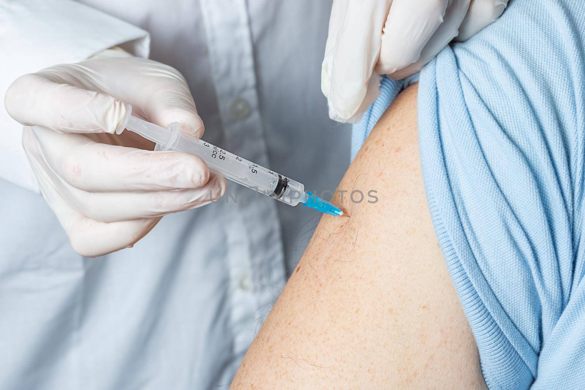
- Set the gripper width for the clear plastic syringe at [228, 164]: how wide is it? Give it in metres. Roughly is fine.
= 0.01
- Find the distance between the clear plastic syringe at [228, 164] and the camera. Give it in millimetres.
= 255
